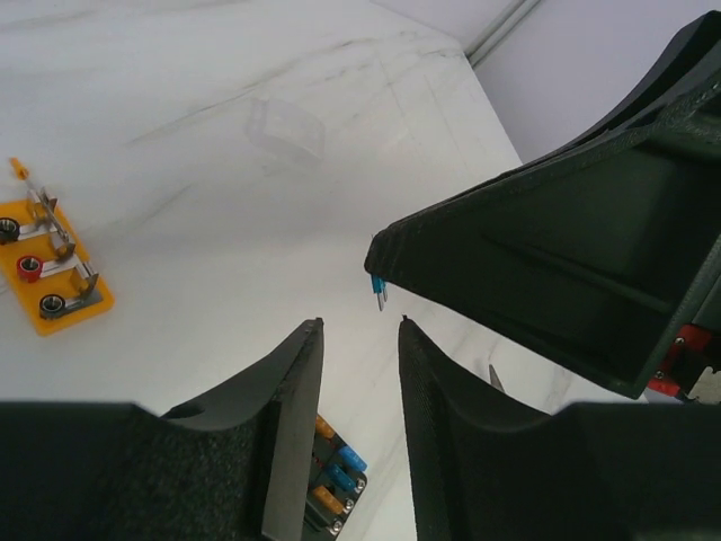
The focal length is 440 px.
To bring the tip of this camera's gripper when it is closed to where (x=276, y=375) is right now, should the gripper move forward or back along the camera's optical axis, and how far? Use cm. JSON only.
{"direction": "back", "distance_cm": 5.4}

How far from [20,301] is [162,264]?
0.257 ft

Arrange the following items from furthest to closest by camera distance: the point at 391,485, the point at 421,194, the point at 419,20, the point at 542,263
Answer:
the point at 419,20 → the point at 421,194 → the point at 391,485 → the point at 542,263

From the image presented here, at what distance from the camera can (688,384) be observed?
0.337 feet

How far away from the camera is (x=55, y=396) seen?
22.1 centimetres

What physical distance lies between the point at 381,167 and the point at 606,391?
0.39 meters

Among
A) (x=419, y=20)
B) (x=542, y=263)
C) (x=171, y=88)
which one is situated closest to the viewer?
(x=542, y=263)

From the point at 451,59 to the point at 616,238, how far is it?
69.1 cm

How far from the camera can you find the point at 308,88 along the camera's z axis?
45.4 centimetres

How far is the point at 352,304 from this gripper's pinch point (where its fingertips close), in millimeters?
215

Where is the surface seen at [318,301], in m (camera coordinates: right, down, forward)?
(-0.033, 0.023, 0.345)

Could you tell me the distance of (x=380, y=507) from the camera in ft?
0.98

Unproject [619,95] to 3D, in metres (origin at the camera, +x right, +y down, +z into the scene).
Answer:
(0.380, -0.261, 0.643)

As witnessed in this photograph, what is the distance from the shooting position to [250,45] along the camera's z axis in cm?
42.7

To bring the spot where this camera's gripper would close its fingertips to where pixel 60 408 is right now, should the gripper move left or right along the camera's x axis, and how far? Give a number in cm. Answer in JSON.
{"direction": "left", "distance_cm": 1.7}

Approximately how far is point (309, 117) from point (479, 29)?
507mm

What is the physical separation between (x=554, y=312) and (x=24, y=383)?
0.24 meters

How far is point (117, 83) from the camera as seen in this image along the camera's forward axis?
32.1 cm

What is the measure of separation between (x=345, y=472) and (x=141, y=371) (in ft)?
0.44

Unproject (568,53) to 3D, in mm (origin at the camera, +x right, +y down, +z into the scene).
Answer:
(333, -351, 700)

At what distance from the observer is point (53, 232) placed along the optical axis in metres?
0.24

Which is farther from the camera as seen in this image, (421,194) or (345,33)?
(345,33)

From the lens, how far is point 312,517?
255 mm

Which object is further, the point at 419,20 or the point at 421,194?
the point at 419,20

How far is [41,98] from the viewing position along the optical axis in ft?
0.93

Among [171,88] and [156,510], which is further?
[171,88]

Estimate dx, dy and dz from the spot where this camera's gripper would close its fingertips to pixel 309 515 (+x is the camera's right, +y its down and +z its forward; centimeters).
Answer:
(-2.4, 12.4, 10.5)
